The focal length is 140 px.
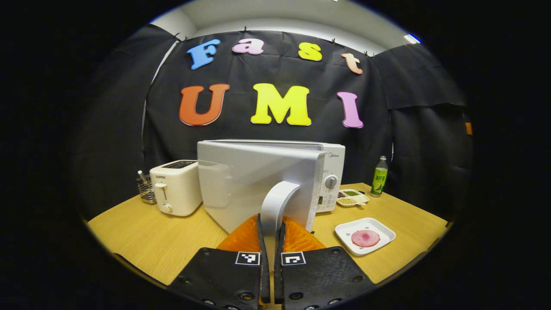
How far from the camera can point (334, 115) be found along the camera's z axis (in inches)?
30.56

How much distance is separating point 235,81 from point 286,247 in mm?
908

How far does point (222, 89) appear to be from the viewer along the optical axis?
27.44 inches

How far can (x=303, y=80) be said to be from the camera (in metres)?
0.76

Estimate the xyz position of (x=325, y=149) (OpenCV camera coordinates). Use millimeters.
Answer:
(140, -24, 355)

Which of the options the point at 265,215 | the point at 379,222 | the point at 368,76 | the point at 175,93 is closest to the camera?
the point at 265,215

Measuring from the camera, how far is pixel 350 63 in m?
0.75

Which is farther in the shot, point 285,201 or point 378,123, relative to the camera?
point 378,123

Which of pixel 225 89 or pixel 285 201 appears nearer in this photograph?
pixel 285 201

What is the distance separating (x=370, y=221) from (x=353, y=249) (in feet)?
0.47

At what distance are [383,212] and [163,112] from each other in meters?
1.28

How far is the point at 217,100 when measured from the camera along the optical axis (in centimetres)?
69.9

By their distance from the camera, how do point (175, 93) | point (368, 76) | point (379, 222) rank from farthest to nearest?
point (368, 76), point (175, 93), point (379, 222)

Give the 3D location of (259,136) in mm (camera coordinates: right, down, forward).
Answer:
(-81, -131, 758)

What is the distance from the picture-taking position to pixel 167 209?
281 millimetres

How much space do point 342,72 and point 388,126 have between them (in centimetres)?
61.1

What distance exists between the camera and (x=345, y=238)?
0.25 metres

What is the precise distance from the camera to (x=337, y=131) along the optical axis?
0.79 metres

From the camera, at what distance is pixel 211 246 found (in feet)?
0.69

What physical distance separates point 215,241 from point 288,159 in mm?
276

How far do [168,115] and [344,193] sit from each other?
43.30 inches

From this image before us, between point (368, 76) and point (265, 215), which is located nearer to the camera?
point (265, 215)

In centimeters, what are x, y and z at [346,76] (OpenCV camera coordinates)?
(54.7, -69.4, 76.8)
